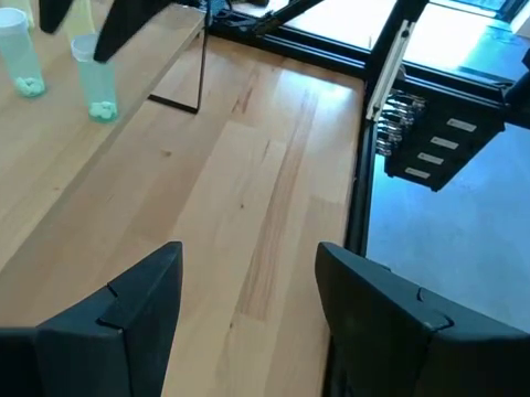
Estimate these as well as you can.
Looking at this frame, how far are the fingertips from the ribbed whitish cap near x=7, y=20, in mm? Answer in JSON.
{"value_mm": 256}
